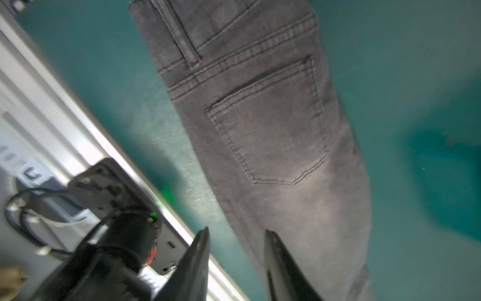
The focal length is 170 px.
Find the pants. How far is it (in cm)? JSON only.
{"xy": [273, 130], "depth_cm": 21.3}
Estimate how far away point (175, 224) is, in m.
0.26
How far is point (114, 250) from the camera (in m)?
0.20
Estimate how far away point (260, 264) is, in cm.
30.0
